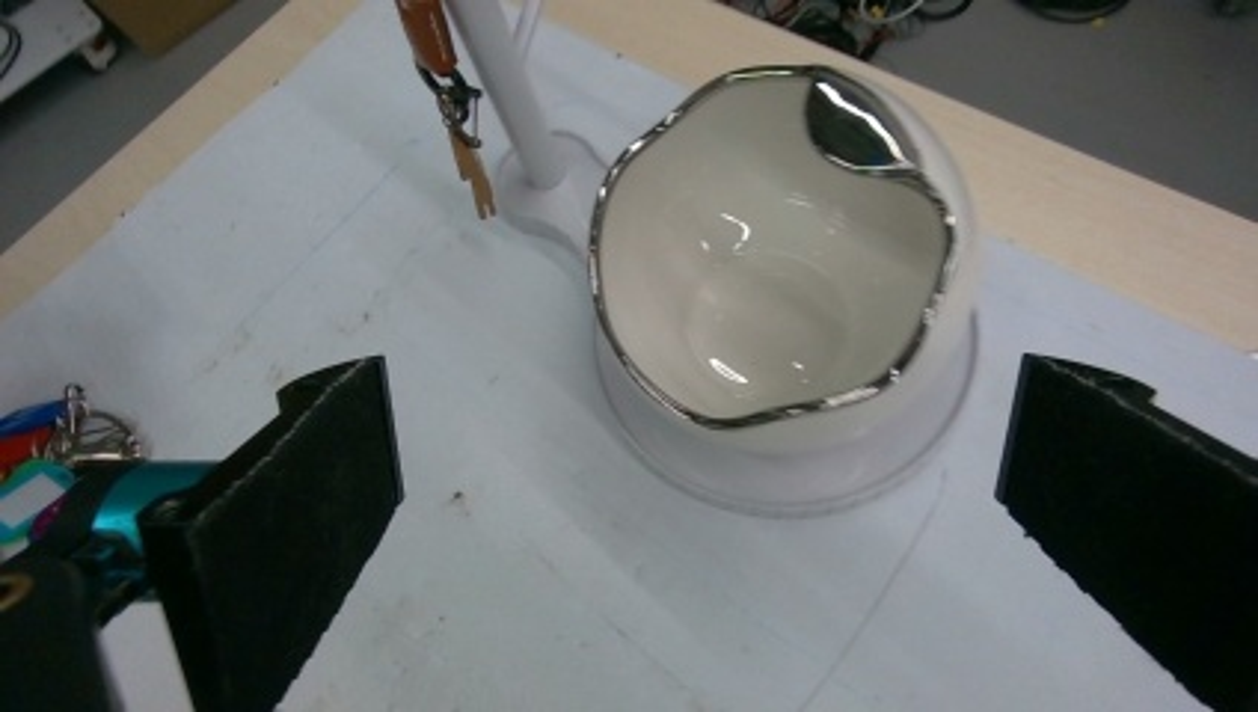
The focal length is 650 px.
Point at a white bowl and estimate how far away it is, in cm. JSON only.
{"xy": [784, 238], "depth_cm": 28.5}
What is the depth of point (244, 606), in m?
0.060
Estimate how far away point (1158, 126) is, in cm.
102.2
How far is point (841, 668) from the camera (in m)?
0.242
